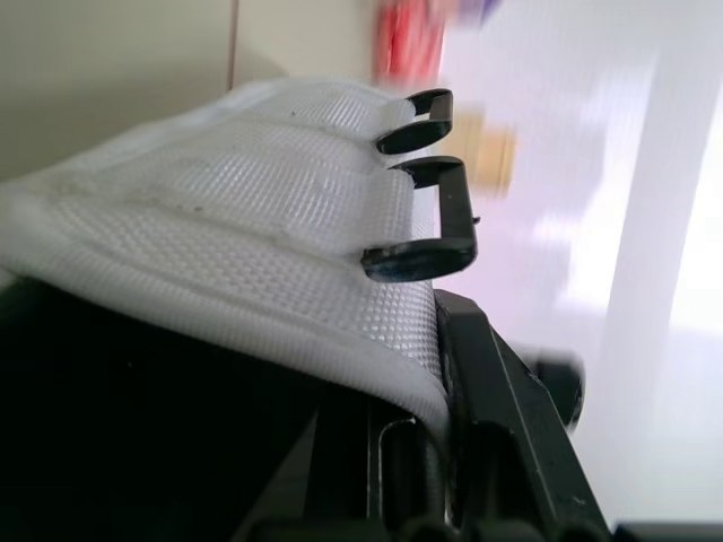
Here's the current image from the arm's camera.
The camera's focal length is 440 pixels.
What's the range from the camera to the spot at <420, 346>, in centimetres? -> It's about 6.6 centimetres away.
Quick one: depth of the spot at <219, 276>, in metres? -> Looks like 0.061 metres.
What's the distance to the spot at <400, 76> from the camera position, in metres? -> I'd say 0.395 metres.
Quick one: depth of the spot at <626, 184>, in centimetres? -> That's 54.8 centimetres.
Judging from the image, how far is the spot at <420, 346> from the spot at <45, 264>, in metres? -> 0.055 metres
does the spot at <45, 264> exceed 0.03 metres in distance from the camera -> yes
